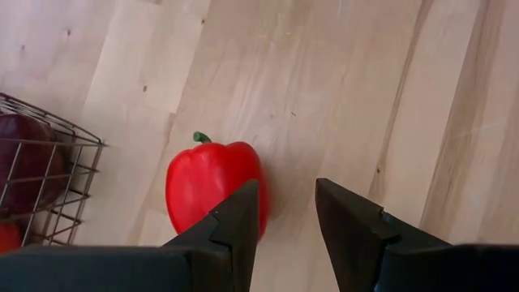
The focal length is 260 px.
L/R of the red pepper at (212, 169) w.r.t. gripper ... left
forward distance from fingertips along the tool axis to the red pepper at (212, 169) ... 6 cm
